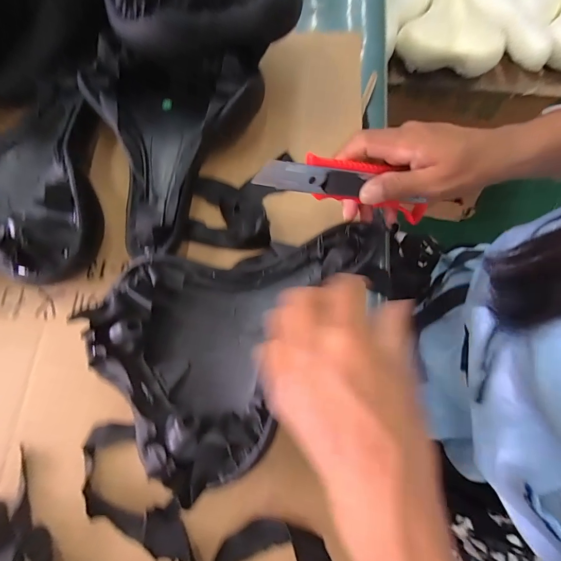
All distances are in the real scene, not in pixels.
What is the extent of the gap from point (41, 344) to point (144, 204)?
0.535 ft

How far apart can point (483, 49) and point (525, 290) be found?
1.782ft

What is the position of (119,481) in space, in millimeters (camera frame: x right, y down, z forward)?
(-129, 162, 262)

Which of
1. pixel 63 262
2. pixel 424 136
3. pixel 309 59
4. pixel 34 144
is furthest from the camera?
pixel 309 59

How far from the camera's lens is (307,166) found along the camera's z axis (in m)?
0.223

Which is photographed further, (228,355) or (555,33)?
(555,33)

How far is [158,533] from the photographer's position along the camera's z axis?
0.815 ft

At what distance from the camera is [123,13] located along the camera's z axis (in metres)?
0.271

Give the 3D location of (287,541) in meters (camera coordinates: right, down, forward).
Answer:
(0.005, 0.195, 0.243)

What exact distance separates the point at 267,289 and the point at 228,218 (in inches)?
3.78

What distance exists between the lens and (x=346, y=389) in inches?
5.80

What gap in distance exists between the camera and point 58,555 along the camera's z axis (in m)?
0.249

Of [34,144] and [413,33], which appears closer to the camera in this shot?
[34,144]

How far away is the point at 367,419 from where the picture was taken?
0.467ft

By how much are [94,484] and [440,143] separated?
366 millimetres

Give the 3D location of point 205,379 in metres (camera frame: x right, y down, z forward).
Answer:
(-0.058, 0.076, 0.251)

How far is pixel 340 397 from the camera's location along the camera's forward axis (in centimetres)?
14.8

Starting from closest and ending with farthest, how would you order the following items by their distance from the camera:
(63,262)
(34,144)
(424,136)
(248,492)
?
1. (424,136)
2. (248,492)
3. (63,262)
4. (34,144)

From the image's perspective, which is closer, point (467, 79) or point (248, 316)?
point (248, 316)

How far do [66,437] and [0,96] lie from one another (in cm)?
36.5

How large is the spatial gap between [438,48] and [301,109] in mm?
293

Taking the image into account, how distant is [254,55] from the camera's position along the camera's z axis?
0.314 metres

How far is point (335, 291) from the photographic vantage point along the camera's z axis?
216 mm
